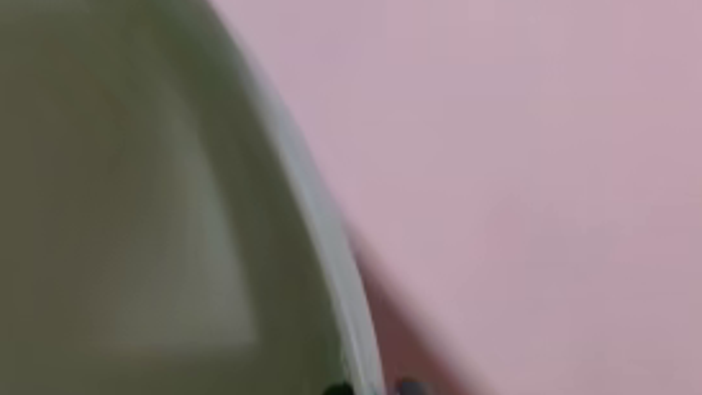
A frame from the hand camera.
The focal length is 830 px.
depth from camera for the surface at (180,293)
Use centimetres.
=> 12.2 centimetres.
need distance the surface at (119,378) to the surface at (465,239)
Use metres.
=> 0.507 metres.
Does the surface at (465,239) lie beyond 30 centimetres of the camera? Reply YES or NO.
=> YES.
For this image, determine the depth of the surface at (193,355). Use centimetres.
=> 12.1 centimetres.
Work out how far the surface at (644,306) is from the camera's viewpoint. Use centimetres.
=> 62.9 centimetres.
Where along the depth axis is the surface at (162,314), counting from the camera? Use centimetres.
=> 12.3 centimetres.
